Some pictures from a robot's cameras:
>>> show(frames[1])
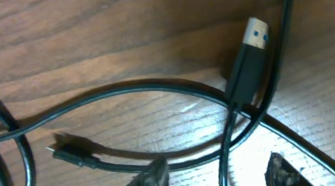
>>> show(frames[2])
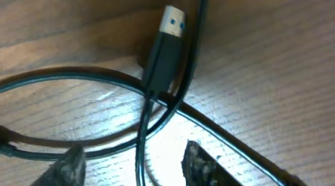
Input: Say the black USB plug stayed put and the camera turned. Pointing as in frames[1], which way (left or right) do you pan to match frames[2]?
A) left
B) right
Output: B
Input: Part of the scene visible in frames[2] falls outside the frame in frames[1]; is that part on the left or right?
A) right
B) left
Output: A
